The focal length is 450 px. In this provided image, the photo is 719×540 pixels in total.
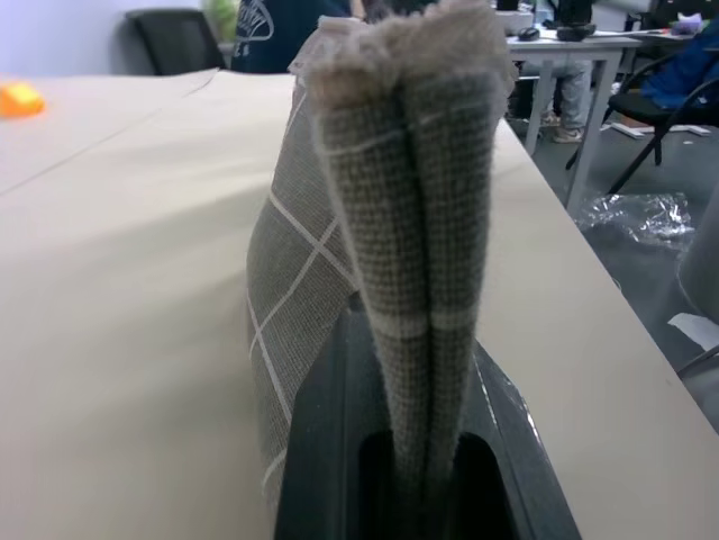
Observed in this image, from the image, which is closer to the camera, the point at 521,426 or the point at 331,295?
the point at 521,426

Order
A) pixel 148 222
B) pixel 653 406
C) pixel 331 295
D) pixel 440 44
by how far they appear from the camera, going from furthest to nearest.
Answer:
pixel 148 222 → pixel 653 406 → pixel 331 295 → pixel 440 44

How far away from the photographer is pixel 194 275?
228 mm

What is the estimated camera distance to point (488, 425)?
0.062 meters

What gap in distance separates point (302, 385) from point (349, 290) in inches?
1.52

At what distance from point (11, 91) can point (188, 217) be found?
40.4cm

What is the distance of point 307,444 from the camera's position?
5.8 centimetres

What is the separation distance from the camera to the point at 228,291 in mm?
214

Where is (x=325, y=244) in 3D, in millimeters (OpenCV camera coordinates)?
(-9, -7, 112)

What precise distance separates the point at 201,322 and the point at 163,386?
39 mm

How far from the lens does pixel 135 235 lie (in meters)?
0.268

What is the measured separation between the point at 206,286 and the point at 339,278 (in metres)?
0.133

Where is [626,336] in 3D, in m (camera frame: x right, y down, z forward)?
(0.116, 0.028, 0.192)

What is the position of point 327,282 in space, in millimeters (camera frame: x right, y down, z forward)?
(-8, 3, 109)

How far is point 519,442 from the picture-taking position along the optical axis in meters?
0.061

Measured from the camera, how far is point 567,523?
0.054m

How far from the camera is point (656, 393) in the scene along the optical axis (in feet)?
0.543

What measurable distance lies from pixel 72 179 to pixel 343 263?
1.127 feet

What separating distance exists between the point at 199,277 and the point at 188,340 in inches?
1.96

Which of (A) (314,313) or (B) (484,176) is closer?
(B) (484,176)

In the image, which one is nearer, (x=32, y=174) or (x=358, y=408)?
(x=358, y=408)

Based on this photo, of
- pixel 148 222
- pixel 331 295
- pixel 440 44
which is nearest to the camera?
pixel 440 44

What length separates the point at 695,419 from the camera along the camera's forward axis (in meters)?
0.154
